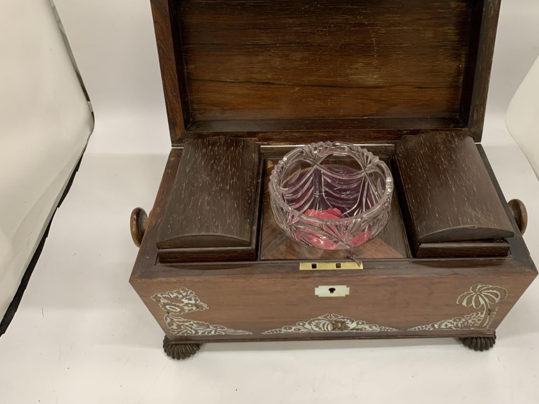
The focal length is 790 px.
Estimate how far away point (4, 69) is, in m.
0.766
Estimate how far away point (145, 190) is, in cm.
84.5
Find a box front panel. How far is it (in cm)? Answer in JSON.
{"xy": [332, 305], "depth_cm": 64.4}
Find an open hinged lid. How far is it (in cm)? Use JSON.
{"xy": [324, 50], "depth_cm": 71.1}
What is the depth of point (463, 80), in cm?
72.0
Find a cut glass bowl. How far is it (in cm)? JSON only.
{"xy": [332, 195], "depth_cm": 71.0}
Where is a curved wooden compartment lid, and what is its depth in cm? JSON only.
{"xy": [213, 202], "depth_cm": 62.9}
